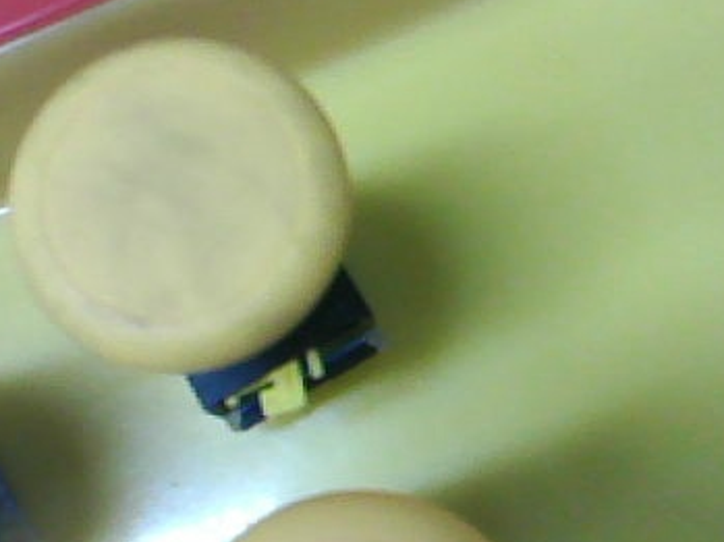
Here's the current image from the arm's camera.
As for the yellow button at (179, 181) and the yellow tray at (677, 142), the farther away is the yellow tray.
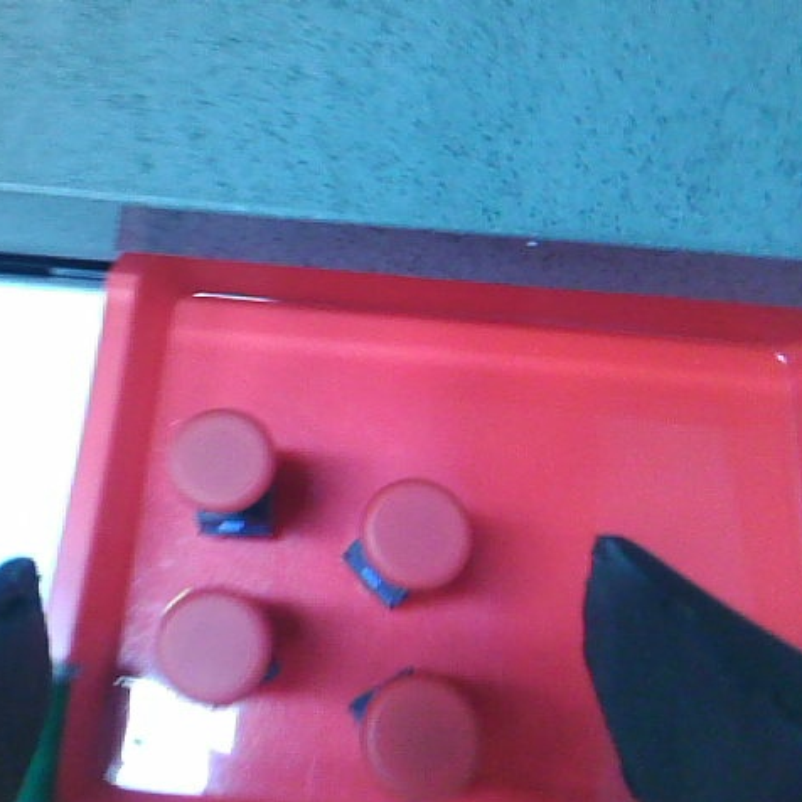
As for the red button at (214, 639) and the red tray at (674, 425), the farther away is the red tray.
